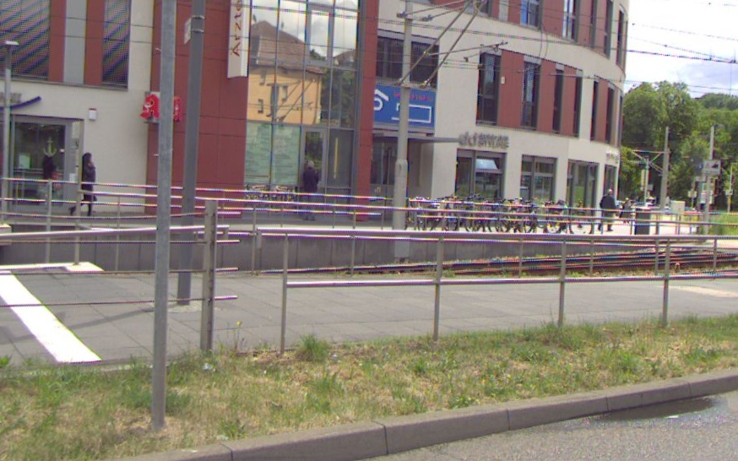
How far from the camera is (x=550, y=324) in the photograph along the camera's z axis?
785cm

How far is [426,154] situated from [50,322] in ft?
83.0

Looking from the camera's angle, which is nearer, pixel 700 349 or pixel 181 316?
pixel 181 316

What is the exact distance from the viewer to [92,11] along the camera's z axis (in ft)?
77.2

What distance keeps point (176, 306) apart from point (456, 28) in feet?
84.6

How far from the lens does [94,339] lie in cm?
625

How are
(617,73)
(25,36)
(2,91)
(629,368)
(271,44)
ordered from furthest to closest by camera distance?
(617,73)
(271,44)
(25,36)
(2,91)
(629,368)

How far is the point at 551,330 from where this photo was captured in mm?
7827

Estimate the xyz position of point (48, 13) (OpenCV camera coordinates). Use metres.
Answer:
(-9.19, -5.97, 22.85)

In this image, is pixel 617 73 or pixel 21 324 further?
pixel 617 73

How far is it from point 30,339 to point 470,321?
151 inches

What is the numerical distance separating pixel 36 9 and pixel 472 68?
16.5 meters

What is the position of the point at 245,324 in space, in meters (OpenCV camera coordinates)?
(-1.06, 0.76, 6.99)

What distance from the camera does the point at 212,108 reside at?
25.0 metres

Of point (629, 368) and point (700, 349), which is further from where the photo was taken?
point (700, 349)

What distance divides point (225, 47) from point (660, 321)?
61.5 ft

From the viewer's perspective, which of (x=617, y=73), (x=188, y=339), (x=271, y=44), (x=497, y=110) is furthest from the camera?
(x=617, y=73)

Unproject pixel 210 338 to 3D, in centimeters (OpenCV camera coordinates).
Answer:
(-118, 77, 606)

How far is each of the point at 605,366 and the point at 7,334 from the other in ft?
15.3

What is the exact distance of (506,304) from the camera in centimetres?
904

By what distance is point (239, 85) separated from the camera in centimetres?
2540

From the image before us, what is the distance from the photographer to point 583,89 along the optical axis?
39.4 metres

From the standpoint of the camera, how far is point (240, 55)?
79.6ft
